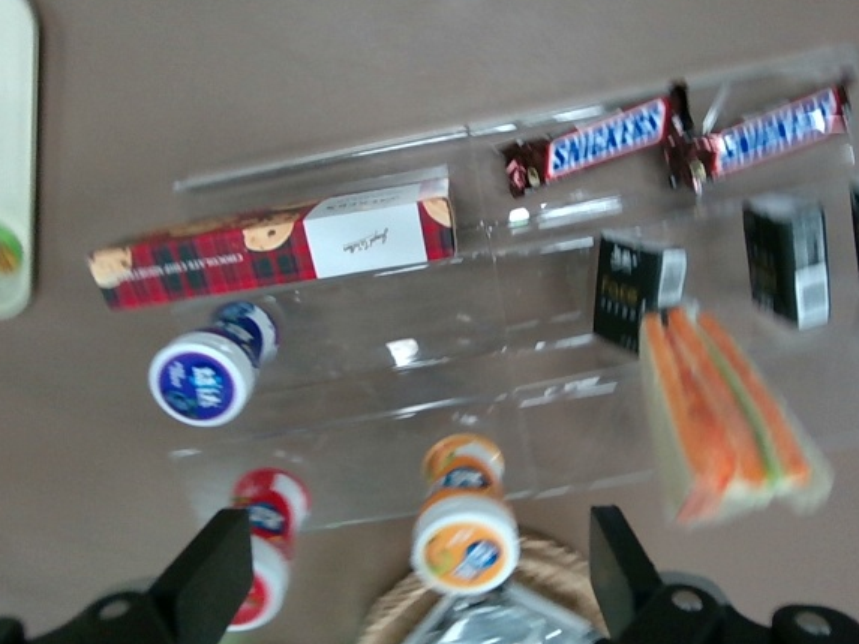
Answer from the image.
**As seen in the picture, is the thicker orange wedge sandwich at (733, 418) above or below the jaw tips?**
above

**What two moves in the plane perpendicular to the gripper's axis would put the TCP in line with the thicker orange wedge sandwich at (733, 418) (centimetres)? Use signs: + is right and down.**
(15.9, 2.5)

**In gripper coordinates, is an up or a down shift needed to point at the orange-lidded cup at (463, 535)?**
down

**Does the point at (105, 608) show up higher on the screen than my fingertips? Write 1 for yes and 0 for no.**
0

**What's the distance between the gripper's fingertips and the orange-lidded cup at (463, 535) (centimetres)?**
14.5

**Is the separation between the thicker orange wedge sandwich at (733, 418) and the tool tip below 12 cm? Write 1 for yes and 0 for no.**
0

